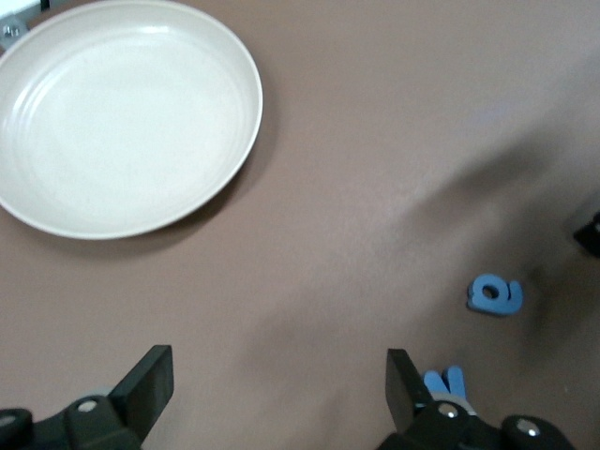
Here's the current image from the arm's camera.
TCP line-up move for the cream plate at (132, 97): Left 12.4 centimeters; up 15.4 centimeters.
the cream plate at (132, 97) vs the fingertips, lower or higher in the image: Higher.
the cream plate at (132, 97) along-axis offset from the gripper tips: 13.3 centimeters.
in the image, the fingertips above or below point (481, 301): Below.
